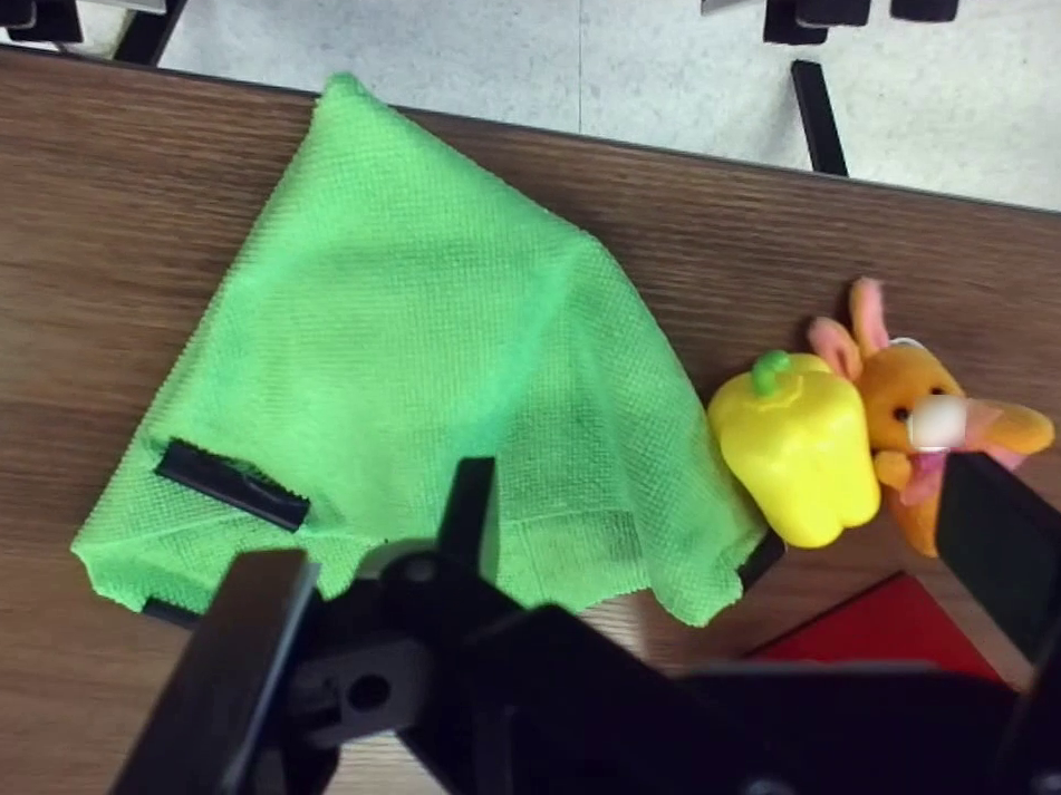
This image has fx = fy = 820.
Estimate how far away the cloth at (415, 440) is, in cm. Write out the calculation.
Real size ≈ 17.8 cm
Edge pixels: (201, 322), (719, 609)
Size in the image = √((719 - 201)² + (609 - 322)²) = 592 px
Depth = focal length × real size / size in the image = 820 × 17.8 / 592 = 24.7 cm
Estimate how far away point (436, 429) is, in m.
0.256
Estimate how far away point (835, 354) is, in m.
0.253
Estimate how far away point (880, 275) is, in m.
0.263
